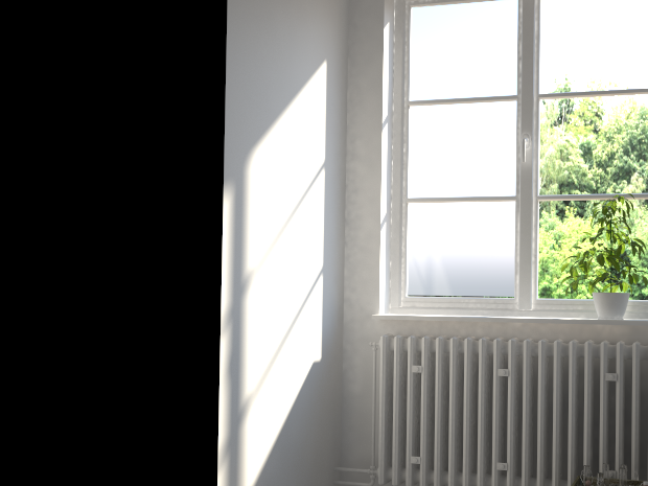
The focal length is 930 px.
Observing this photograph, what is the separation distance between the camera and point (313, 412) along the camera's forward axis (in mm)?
3973

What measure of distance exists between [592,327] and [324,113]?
58.6 inches

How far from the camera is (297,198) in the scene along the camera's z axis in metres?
3.84

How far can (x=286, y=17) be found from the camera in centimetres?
375

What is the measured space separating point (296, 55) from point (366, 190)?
76 cm

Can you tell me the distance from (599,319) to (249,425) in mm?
1535

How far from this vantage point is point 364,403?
4.24 meters

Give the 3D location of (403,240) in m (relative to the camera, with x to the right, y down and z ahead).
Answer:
(0.38, -0.01, 4.39)

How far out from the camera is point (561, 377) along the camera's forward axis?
383 centimetres

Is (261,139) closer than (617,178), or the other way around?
(261,139)

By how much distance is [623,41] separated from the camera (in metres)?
12.2

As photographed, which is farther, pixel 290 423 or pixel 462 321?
pixel 462 321

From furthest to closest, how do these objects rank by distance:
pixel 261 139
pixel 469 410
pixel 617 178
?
pixel 617 178, pixel 469 410, pixel 261 139

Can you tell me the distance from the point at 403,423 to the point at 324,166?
1.19 metres

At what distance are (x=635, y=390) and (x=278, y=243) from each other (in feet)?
5.09

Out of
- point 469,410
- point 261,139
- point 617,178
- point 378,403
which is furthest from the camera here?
point 617,178

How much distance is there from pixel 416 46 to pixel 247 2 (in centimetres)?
124

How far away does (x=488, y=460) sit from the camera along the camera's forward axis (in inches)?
156

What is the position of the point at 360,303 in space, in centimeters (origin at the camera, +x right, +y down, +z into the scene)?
(17, 28, 428)

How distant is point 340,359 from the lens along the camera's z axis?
426 centimetres

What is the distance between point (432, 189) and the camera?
4.37 meters

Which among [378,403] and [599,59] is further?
[599,59]

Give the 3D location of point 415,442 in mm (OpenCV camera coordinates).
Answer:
(404, 884, 4057)
